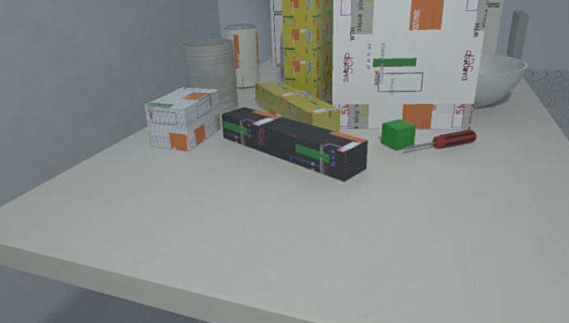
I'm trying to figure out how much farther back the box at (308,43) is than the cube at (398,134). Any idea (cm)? 15.7
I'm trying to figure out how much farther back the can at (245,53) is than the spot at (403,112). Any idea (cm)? 21.7
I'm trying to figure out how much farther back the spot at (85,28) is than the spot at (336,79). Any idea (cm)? 25.4
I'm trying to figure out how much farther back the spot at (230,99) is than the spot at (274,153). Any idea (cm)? 17.5
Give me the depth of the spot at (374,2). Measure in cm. 53.7
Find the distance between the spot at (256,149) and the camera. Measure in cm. 55.0
